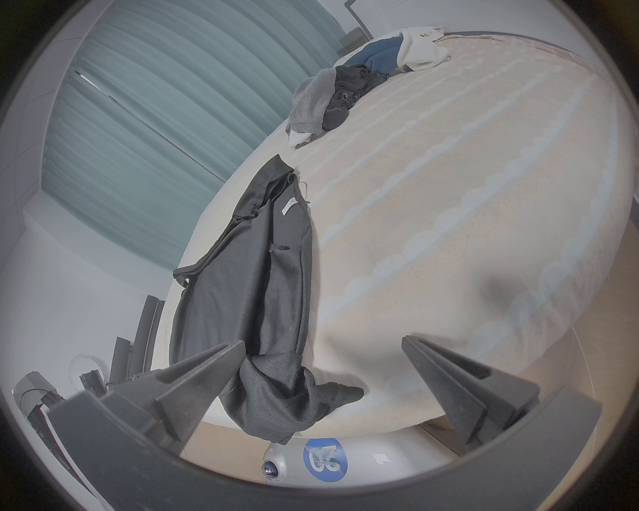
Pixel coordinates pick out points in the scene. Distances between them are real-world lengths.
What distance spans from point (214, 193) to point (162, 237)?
3.168 ft

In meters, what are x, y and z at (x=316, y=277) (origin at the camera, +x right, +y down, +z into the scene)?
(-0.003, 0.022, 0.165)

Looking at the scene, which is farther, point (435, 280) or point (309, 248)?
point (309, 248)

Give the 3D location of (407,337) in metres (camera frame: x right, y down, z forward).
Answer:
(0.052, 0.048, 0.089)

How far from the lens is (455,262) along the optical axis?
3.65 inches

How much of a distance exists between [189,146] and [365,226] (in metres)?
1.781

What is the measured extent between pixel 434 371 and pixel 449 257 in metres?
0.072

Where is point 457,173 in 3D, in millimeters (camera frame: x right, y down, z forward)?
(119, -71, 114)

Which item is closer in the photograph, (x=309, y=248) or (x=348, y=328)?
(x=348, y=328)

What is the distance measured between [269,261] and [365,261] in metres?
0.138

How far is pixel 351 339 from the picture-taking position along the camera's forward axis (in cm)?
11.6

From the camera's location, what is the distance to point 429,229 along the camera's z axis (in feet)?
0.374

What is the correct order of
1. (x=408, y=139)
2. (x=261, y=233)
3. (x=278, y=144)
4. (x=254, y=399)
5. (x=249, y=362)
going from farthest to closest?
(x=278, y=144), (x=261, y=233), (x=408, y=139), (x=249, y=362), (x=254, y=399)

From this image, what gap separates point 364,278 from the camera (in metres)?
0.133

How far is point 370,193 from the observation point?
0.172 meters

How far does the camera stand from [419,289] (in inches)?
4.01

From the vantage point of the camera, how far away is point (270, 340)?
0.154 metres

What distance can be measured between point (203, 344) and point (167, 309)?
0.675m

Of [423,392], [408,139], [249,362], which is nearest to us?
[423,392]

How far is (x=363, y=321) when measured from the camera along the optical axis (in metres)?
0.117

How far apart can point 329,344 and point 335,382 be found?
2.9 cm

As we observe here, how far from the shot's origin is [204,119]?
102.1 centimetres

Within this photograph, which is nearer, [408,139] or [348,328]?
[348,328]
